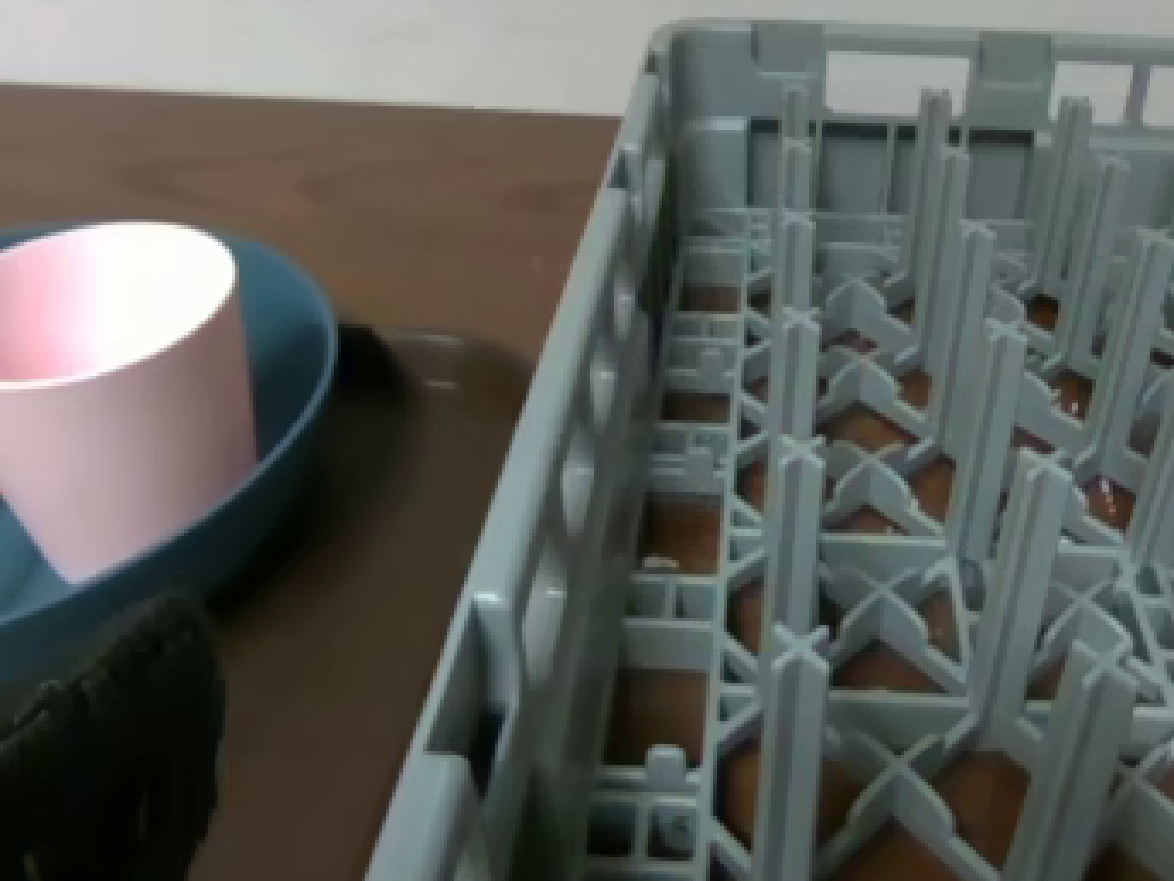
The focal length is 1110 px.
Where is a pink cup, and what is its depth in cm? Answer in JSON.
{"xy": [90, 384], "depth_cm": 25.4}
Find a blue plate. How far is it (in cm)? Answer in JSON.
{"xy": [172, 561], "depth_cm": 27.8}
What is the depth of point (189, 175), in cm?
54.1
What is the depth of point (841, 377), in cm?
39.4
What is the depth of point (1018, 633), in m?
0.265
